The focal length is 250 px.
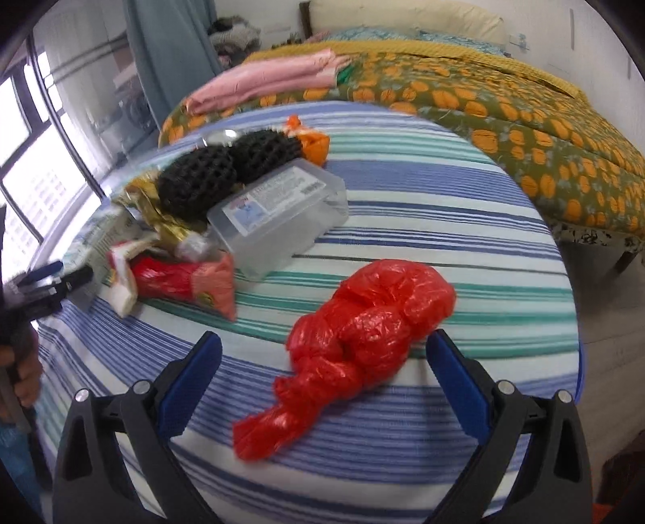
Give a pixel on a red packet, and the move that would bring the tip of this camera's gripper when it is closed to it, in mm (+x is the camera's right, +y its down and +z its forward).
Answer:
(181,277), offset (-89, -30, 8)

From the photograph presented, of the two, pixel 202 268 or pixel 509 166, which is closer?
pixel 202 268

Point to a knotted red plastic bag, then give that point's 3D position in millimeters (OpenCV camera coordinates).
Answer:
(363, 334), at (17, 28, 100)

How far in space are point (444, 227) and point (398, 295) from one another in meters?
0.092

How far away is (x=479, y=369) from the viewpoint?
0.244 feet

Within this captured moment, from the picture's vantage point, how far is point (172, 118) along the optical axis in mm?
439

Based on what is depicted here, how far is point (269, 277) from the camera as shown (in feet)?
0.535

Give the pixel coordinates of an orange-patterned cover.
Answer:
(524, 120)

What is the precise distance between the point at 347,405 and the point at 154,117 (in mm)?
1895

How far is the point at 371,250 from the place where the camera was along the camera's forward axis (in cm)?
16.5

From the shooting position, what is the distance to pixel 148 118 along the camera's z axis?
153.1 centimetres

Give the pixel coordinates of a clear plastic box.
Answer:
[278, 213]

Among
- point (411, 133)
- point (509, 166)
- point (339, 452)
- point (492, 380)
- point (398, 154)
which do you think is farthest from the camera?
point (509, 166)

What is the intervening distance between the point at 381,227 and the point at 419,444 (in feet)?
0.467

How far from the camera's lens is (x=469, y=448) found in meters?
0.083

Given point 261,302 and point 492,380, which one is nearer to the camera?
point 492,380

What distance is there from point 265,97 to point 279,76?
0.176 ft

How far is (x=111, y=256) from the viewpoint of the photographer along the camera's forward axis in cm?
16.8

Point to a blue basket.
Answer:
[581, 362]

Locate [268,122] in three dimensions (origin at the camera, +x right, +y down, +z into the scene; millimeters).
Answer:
(-85, -230, 339)

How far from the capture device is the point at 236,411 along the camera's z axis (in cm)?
11.3

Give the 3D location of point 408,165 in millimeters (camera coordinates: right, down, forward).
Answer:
(84, -99, 218)
